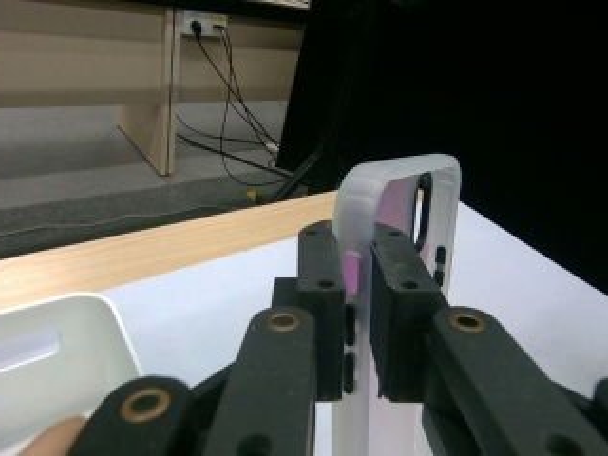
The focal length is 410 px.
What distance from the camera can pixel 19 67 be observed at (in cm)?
131.3

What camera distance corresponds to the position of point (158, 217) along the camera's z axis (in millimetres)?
1574

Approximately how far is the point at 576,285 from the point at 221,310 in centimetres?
46.1

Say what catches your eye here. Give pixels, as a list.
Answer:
- translucent case (392, 200)

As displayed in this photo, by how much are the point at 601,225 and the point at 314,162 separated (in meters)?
0.97

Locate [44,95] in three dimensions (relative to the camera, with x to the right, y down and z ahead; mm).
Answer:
(-872, -445, 1400)

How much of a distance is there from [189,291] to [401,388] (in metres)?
0.34

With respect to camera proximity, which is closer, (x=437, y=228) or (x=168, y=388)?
(x=168, y=388)

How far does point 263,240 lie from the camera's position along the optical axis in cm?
51.5

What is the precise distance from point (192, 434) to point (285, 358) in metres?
0.02

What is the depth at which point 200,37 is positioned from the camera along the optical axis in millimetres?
1513

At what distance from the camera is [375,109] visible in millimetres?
1426

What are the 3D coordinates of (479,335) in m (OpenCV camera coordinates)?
(0.029, 0.018, 0.067)

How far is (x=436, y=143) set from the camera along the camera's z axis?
1267 mm

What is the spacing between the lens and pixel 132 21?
1.39 metres

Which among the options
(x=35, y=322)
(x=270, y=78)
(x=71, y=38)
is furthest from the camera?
(x=270, y=78)

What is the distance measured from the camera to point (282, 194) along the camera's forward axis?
1.59 metres

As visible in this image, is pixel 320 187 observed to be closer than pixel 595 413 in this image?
No
